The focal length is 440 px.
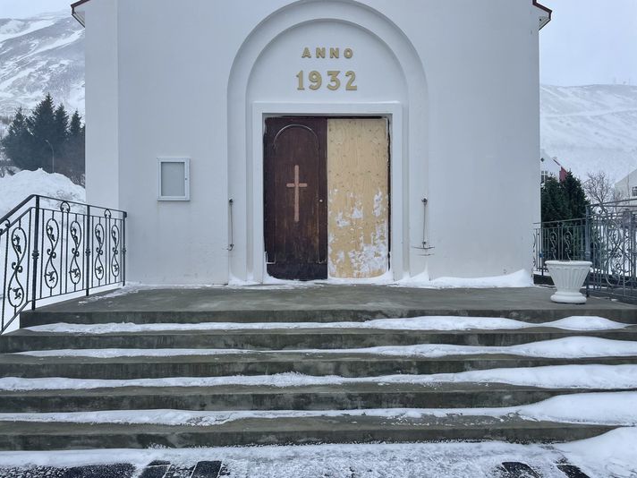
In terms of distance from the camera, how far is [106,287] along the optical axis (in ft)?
22.0

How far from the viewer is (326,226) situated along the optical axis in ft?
22.8

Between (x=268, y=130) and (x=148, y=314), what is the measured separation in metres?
3.71

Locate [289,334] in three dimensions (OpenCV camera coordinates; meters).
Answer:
(-0.27, 0.88, 4.03)

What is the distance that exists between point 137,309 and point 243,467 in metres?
2.23

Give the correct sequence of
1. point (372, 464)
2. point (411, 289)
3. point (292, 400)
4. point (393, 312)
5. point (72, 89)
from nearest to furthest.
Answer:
1. point (372, 464)
2. point (292, 400)
3. point (393, 312)
4. point (411, 289)
5. point (72, 89)

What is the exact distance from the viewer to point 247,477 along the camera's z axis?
9.03 ft

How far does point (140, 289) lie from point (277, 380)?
3.27 metres

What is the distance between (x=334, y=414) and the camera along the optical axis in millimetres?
3381

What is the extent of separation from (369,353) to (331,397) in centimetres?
65

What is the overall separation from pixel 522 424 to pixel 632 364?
1431 millimetres

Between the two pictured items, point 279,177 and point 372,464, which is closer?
point 372,464

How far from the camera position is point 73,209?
1965 centimetres

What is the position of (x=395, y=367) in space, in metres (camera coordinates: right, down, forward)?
(0.67, 1.11, 3.76)

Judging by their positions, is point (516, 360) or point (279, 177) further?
point (279, 177)

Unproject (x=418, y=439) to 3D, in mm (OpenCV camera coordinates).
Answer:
(722, 1448, 3163)

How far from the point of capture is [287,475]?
277 centimetres

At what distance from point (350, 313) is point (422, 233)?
285 cm

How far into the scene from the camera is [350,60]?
696cm

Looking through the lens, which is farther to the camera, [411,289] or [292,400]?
[411,289]

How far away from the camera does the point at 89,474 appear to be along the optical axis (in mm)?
2803

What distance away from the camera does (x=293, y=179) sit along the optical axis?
6937mm

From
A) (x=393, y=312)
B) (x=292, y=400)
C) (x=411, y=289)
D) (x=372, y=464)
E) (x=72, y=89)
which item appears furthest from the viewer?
(x=72, y=89)
